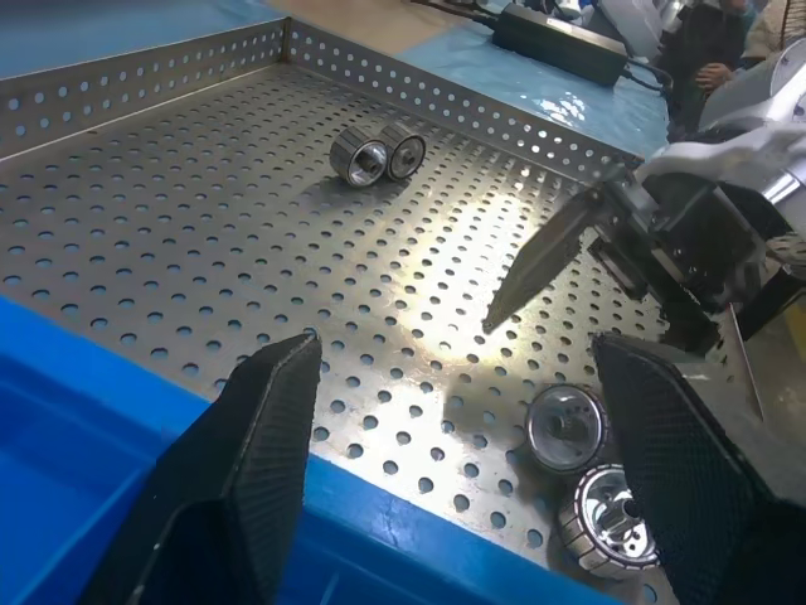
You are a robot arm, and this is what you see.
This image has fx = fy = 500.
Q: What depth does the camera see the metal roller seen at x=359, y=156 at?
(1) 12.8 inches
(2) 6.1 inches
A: 1
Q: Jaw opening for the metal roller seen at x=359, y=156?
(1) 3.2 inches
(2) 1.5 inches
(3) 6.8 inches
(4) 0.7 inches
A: 2
